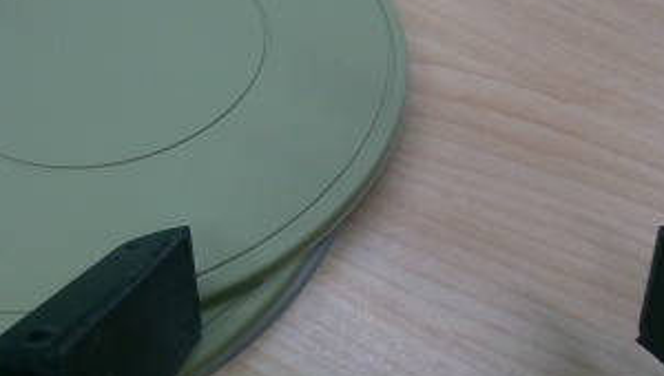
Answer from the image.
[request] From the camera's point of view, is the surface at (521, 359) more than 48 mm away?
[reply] yes
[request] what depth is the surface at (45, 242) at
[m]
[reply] 0.100 m.
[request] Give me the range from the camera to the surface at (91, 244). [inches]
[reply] It's about 3.9 in away.
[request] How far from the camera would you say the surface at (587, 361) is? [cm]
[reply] It's about 10.4 cm away.
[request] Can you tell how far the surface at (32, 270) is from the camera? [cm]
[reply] It's about 9.7 cm away.
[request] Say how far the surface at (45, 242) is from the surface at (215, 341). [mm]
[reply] The distance is about 39 mm.
